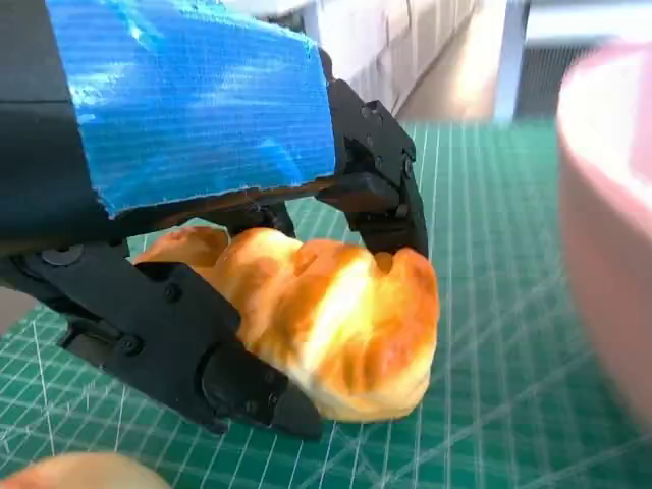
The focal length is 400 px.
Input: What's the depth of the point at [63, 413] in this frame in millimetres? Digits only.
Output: 160
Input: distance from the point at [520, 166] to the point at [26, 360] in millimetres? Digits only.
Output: 320
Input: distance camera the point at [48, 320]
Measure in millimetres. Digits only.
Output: 205
